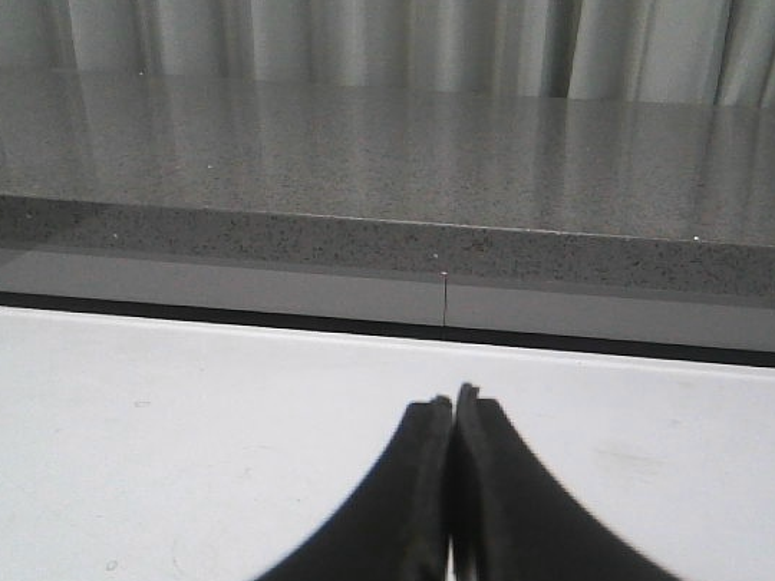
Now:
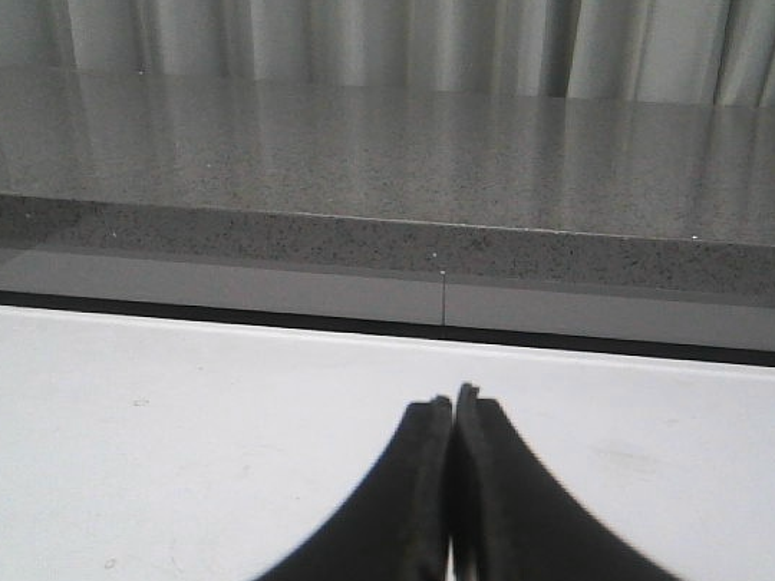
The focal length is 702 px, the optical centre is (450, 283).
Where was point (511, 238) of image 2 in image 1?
[513, 239]
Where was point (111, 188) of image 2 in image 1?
[111, 189]
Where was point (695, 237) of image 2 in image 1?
[697, 238]
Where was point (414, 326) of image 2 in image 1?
[415, 327]
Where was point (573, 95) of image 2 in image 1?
[574, 96]
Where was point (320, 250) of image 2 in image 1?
[321, 250]
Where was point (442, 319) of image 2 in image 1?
[442, 319]
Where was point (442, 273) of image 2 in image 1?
[443, 273]
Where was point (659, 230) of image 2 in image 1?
[661, 230]
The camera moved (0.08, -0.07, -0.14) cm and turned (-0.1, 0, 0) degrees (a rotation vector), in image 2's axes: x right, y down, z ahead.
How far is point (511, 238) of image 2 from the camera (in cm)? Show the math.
Same point in image 1: (513, 239)
Lens distortion: small
With the camera's turn undone = (513, 239) rotated by (0.1, 0, 0) degrees = (513, 238)
Parallax in x = 513 - 511 = 2 px, too small to triangulate
Estimated depth ≈ 50.6 cm
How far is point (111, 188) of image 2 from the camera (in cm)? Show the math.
Same point in image 1: (111, 189)
Lens distortion: small
With the camera's turn undone = (111, 189) rotated by (0.1, 0, 0) degrees = (111, 188)
Parallax in x = 111 - 111 = 0 px, too small to triangulate
Estimated depth ≈ 55.8 cm
